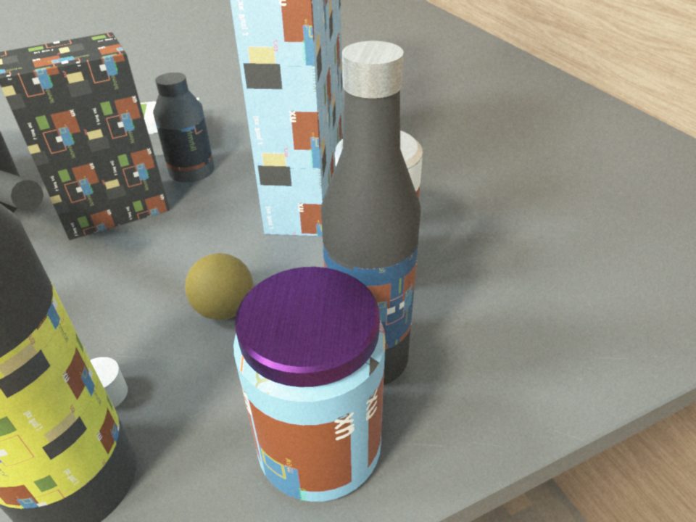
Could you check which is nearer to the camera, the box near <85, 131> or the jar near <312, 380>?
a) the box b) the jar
b

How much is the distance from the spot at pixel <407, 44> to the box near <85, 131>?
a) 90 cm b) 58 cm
b

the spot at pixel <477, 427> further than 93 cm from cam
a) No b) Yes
a

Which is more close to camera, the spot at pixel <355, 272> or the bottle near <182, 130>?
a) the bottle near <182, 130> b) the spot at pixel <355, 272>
b

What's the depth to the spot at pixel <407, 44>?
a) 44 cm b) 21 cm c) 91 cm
c

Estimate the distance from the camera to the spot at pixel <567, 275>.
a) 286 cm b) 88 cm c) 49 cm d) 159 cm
c

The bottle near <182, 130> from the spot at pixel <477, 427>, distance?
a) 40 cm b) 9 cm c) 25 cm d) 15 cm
a

